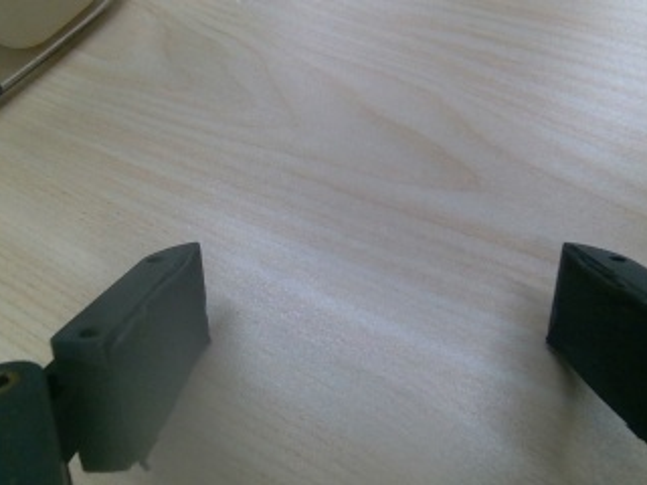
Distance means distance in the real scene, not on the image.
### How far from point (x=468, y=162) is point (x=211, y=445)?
111 mm

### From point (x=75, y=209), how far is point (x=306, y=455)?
114 mm

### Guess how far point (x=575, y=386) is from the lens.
92 mm

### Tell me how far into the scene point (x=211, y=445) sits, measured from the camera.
94 mm

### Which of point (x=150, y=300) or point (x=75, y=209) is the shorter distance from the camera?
Point (x=150, y=300)

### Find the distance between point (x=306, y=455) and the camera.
108 mm

